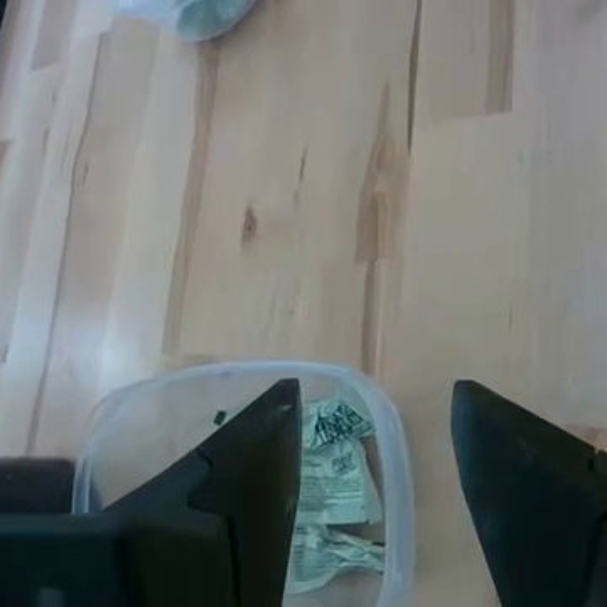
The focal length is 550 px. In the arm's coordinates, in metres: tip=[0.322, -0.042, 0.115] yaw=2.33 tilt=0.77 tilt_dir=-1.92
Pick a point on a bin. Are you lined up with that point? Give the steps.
Bin: pixel (130, 427)
Spot straight below the gripper: (475, 444)
Offset right in the picture: about -0.179 m
Offset up in the picture: about 0.015 m
Picture right, in the arm's axes = (cos(yaw), sin(yaw)) = (cos(2.33), sin(2.33)) = (-0.688, 0.725)
Picture up, in the arm's axes = (-sin(yaw), cos(yaw)) = (-0.725, -0.688)
Move = offset right * picture right + offset up * picture up = -0.179 * (-0.688, 0.725) + 0.015 * (-0.725, -0.688) = (0.112, -0.140) m
Target = tip + move = (0.322, -0.042) + (0.112, -0.140) = (0.434, -0.182) m
Length of the move = sqrt(0.112^2 + (-0.140)^2) = 0.179 m
Lined up (within 0.02 m)? 0.179 >= 0.02, so no
